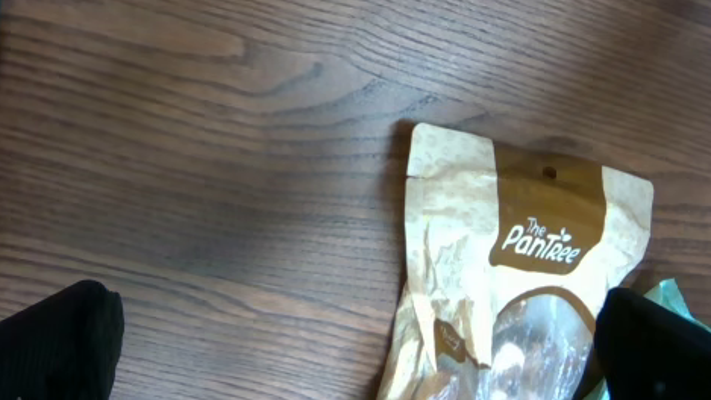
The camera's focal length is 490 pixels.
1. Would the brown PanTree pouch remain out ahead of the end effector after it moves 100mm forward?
Yes
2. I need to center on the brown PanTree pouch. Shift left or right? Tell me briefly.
To line up with the brown PanTree pouch, the gripper must shift right.
